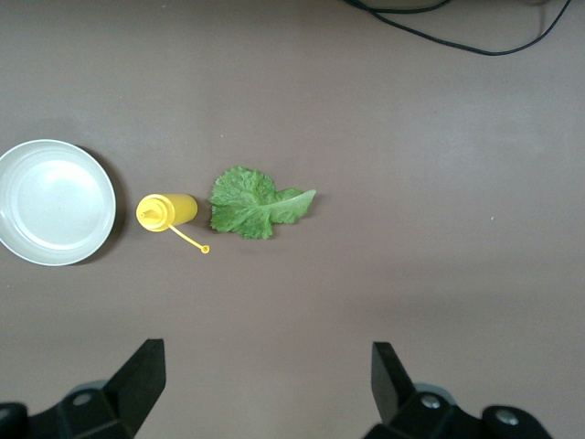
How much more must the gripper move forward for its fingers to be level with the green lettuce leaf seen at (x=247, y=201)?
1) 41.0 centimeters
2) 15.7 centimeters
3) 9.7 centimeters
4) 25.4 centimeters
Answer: 1) 41.0 centimeters
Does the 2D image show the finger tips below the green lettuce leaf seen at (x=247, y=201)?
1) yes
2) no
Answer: 1) yes
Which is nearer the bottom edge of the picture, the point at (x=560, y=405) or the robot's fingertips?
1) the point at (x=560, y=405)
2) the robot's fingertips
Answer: 1) the point at (x=560, y=405)
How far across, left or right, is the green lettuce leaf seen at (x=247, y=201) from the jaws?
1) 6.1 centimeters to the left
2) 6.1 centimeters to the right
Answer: 1) 6.1 centimeters to the left
